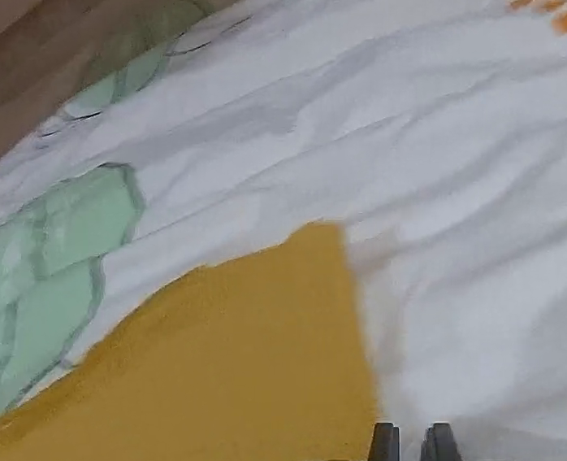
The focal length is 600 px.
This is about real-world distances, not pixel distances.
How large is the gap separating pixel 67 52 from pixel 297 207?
0.852m

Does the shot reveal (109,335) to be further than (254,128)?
No

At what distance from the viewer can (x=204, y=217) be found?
305 mm

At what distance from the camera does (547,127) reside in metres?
0.214

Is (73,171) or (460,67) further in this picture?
(73,171)

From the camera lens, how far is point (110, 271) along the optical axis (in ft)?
1.074

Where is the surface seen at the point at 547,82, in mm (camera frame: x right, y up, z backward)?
(108, 65, -234)

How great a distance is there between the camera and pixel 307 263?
8.58 inches

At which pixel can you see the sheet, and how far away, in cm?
[524, 189], 19.7 cm

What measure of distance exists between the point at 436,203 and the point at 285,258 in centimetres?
6.0

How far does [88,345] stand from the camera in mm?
296

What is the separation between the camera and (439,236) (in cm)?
20.4

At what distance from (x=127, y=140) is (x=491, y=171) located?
34.5 centimetres

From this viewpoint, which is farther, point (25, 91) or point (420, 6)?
point (25, 91)

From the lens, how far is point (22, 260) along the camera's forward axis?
420 millimetres

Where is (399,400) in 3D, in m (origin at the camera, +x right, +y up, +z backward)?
(0.031, -0.047, -0.161)

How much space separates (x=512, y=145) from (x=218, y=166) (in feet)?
0.554

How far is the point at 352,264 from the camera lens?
0.216m
